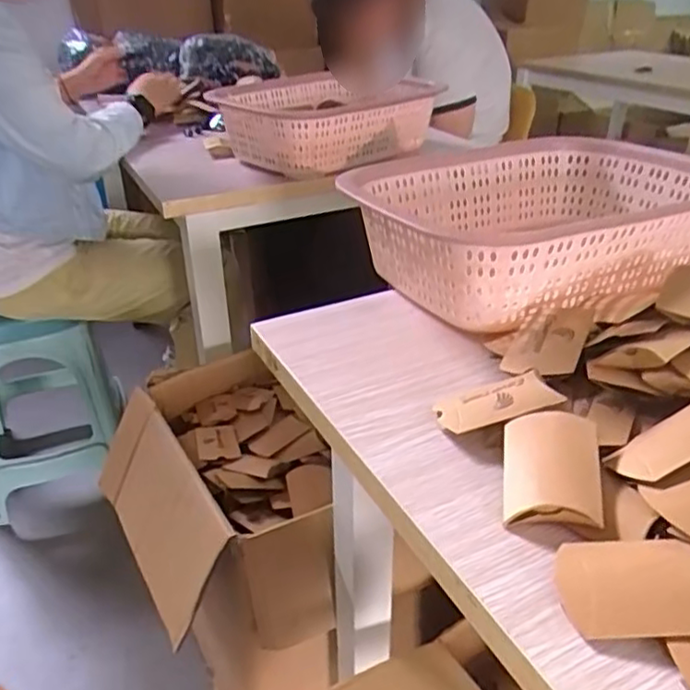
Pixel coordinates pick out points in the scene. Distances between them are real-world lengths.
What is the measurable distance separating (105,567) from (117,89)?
3.897 ft

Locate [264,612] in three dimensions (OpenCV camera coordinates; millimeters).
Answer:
(-95, 316, 766)

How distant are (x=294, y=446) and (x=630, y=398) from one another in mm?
571

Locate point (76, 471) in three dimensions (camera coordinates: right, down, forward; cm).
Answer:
(-60.2, 28.4, 145.4)

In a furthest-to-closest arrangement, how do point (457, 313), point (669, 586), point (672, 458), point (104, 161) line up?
point (104, 161) → point (457, 313) → point (672, 458) → point (669, 586)

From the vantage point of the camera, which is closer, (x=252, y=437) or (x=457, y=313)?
(x=457, y=313)

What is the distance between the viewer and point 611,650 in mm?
315

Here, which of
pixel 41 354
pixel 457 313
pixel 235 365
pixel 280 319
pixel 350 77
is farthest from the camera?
pixel 350 77

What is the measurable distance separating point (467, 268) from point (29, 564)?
4.381 ft

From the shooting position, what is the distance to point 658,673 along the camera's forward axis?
0.305 meters

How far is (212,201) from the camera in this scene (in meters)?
0.993

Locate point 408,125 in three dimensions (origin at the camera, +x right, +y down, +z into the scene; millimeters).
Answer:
(104, -360, 1066)

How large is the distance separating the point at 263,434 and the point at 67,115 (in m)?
0.683

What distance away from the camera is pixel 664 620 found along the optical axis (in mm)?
317

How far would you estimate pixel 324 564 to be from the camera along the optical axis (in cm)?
78.0

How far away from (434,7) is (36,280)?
3.379ft

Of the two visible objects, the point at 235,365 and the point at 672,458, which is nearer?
the point at 672,458

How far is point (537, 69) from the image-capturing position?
256.1 cm

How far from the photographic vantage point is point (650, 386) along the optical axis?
450 millimetres

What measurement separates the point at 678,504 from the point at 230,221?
0.841 m

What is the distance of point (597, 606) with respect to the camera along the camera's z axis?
33.0 cm

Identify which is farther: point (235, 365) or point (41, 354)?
point (41, 354)

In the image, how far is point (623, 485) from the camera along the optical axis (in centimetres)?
39.5
